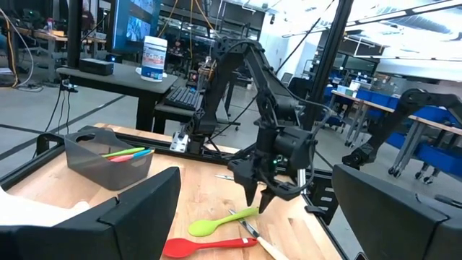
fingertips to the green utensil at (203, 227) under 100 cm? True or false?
true
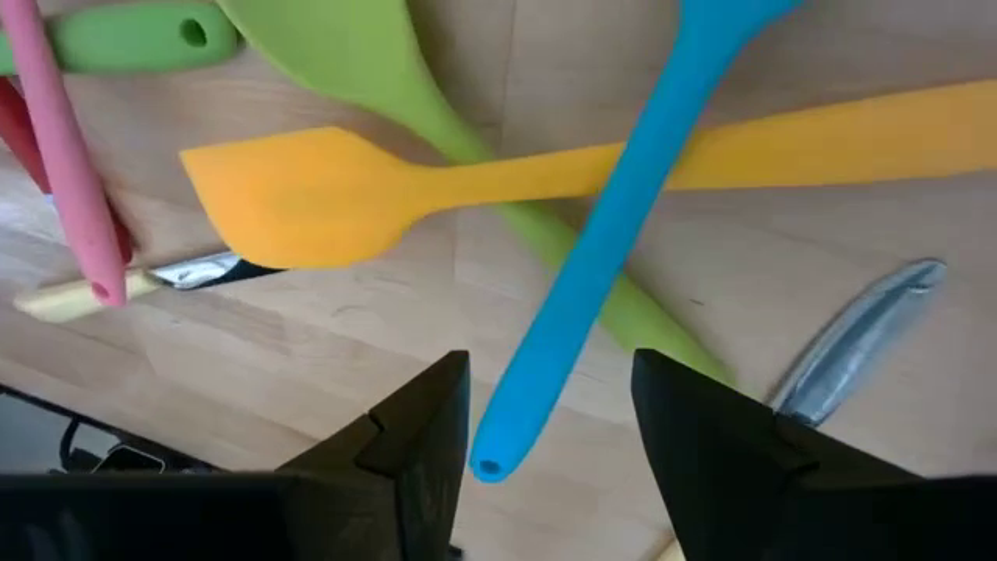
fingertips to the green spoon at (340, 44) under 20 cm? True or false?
true
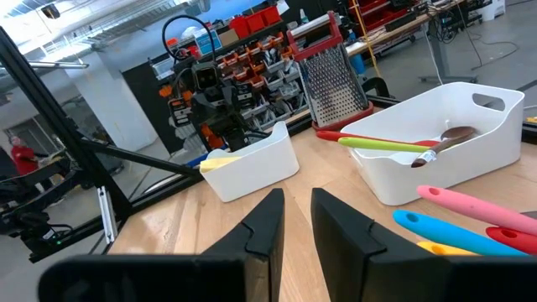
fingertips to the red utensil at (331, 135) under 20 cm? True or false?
false
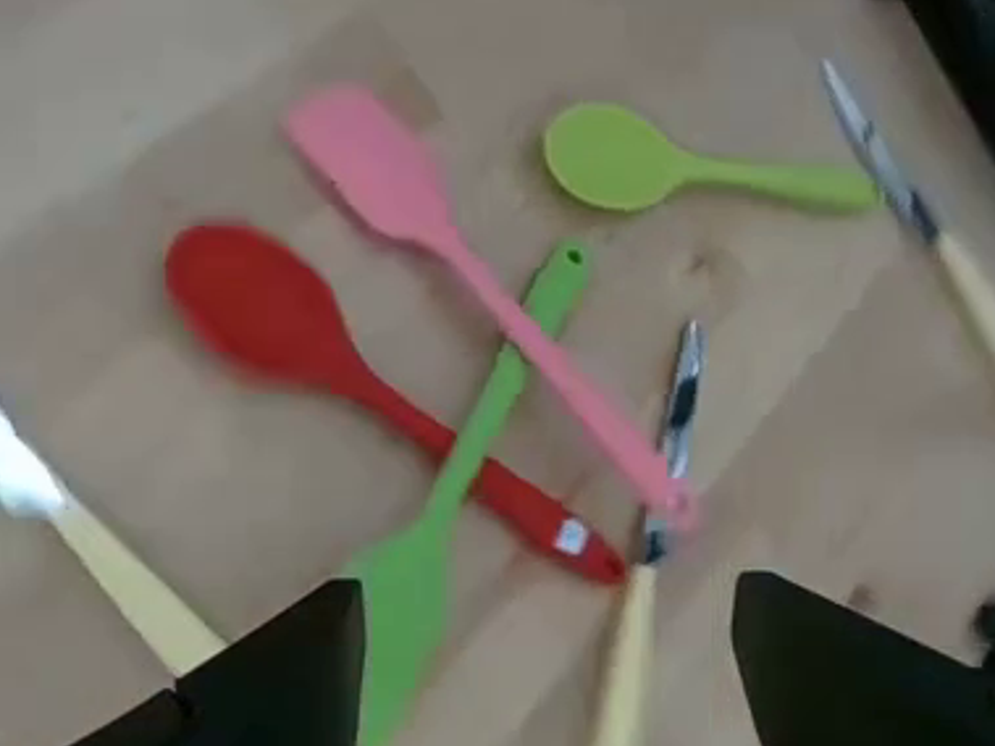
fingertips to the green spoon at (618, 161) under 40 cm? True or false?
true
